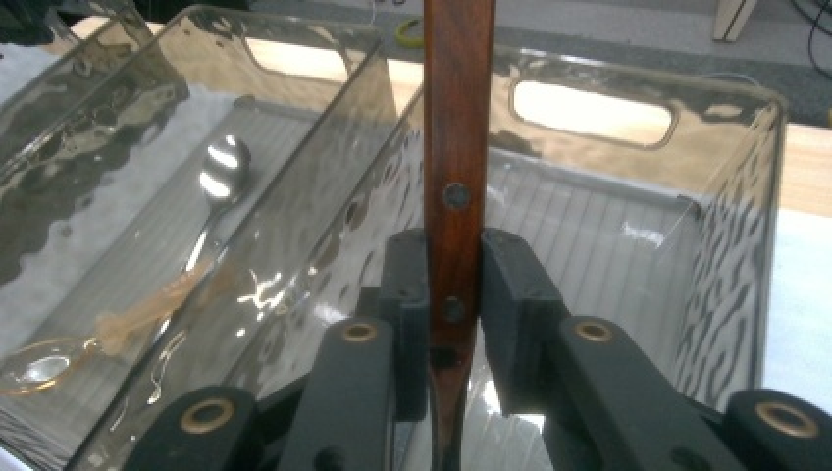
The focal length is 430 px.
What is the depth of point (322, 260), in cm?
17.6
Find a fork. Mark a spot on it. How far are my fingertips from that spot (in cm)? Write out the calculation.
Where the fingertips would meet: pixel (449, 261), depth ≈ 11.2 cm
Fork: pixel (456, 148), depth ≈ 8.2 cm
Ahead = object depth - fingertip depth = 8.2 - 11.2 = -3.0 cm
Right of the fingertips ≈ -0.1 cm
Down from the fingertips ≈ -2.3 cm
Total distance = √(ahead² + right² + down²) = √((-3.0)² + (-0.1)² + (-2.3)²) = 3.8 cm
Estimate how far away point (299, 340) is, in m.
0.177
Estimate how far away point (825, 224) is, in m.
0.227
